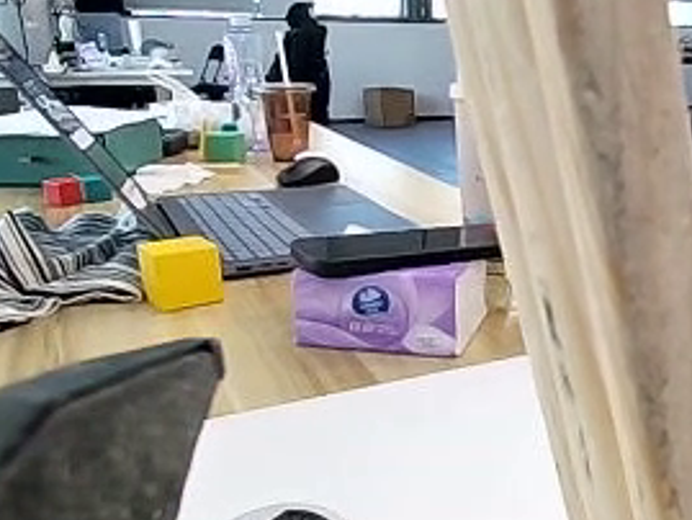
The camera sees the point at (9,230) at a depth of 0.695 m.
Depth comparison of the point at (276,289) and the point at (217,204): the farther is the point at (217,204).
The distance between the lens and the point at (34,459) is 0.068 m.
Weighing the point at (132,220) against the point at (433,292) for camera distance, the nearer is the point at (433,292).
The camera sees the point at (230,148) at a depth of 1.172 m.
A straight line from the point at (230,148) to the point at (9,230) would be 0.507 m long.
